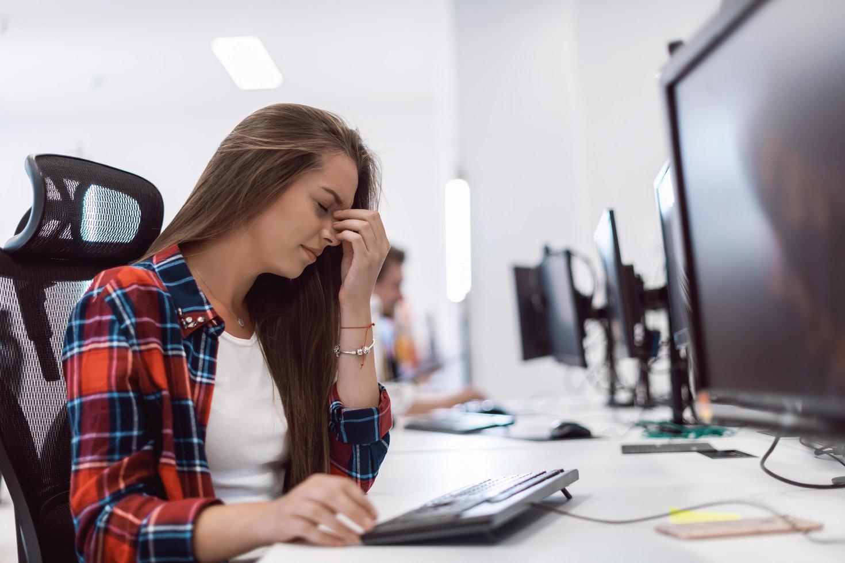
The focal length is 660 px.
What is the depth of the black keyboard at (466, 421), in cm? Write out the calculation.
Edge pixels: (410, 418), (506, 426)
True size ≈ 25.0 cm
Apparent size = √((506 - 410)² + (426 - 418)²) = 96 px
Depth = focal length × true size / apparent size = 660 × 25.0 / 96 = 171.9 cm
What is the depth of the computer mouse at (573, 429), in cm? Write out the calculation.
Edge pixels: (548, 436), (592, 433)
True size ≈ 9.7 cm
Apparent size = √((592 - 548)² + (436 - 433)²) = 44 px
Depth = focal length × true size / apparent size = 660 × 9.7 / 44 = 145.5 cm
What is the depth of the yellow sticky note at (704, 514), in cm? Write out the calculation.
Edge pixels: (670, 514), (737, 519)
True size ≈ 7.0 cm
Apparent size = √((737 - 670)² + (519 - 514)²) = 67 px
Depth = focal length × true size / apparent size = 660 × 7.0 / 67 = 69.0 cm
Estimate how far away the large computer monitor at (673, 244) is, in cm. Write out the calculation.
Edge pixels: (662, 167), (683, 348)
True size ≈ 35.2 cm
Apparent size = √((683 - 662)² + (348 - 167)²) = 182 px
Depth = focal length × true size / apparent size = 660 × 35.2 / 182 = 127.6 cm
